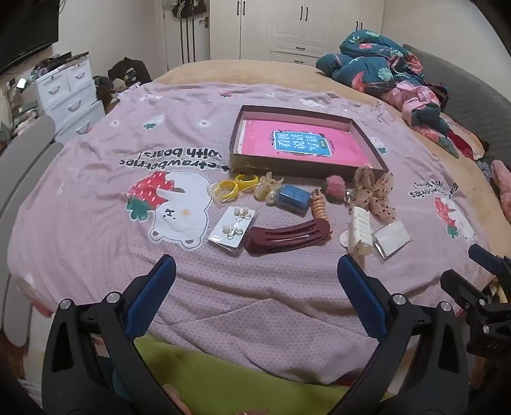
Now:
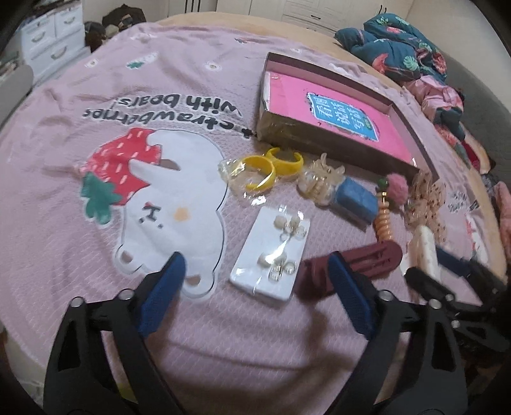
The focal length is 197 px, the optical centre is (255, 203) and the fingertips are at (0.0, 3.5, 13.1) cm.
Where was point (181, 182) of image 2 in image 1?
[185, 198]
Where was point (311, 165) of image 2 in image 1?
[261, 180]
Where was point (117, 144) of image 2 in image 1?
[147, 181]
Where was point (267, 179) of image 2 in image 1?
[232, 192]
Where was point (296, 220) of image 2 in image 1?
[245, 210]
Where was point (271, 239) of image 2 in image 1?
[231, 220]
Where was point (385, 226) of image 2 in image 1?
[319, 210]
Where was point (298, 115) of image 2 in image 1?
[261, 150]
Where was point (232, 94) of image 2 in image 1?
[217, 143]
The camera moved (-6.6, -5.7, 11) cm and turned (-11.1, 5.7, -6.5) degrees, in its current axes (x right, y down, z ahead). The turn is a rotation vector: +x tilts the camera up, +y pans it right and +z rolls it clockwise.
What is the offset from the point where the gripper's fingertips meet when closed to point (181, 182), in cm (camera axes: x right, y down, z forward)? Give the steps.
Same point in image 1: (185, 198)
Lens distortion: small
With the camera's turn undone = (185, 198) rotated by (11.1, -5.7, 6.5) degrees = (163, 148)
Disparity in y = 148 − 182 = -34 px
Pixels from centre = 148 − 203 = -55 px
Depth = (focal length × move down − pixels from centre × move ahead) ÷ disparity = (197 × (-5.7) − (-55) × 11) ÷ (-34) = (-1122.9 − (-605)) ÷ (-34) = -517.9 ÷ (-34) = 15.2 cm
Right of the camera ≈ -6.0 cm
Down from the camera ≈ -1.7 cm
From the fingertips = (right, down, depth) − fingertips = (-6.0, -1.7, 15.2) − (0.0, 3.5, 13.1) = (-6.0, -5.2, 2.1) cm
If I closed now, would that point be between the fingertips? no
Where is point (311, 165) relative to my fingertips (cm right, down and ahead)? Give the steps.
Same point in image 1: (261, 180)
Lens distortion: small
With the camera's turn undone = (261, 180) rotated by (11.1, -5.7, 6.5) degrees = (246, 140)
Disparity in x = 246 − 311 = -65 px
Pixels from centre = 246 − 255 = -9 px
Depth = (focal length × move right − pixels from centre × move ahead) ÷ disparity = (197 × (-6.6) − (-9) × 11) ÷ (-65) = (-1300.2 − (-99)) ÷ (-65) = -1201.2 ÷ (-65) = 18.5 cm
Right of the camera ≈ 5.5 cm
Down from the camera ≈ -3.8 cm
From the fingertips = (right, down, depth) − fingertips = (5.5, -3.8, 18.5) − (0.0, 3.5, 13.1) = (5.5, -7.3, 5.4) cm
If I closed now, would that point be between the fingertips? no
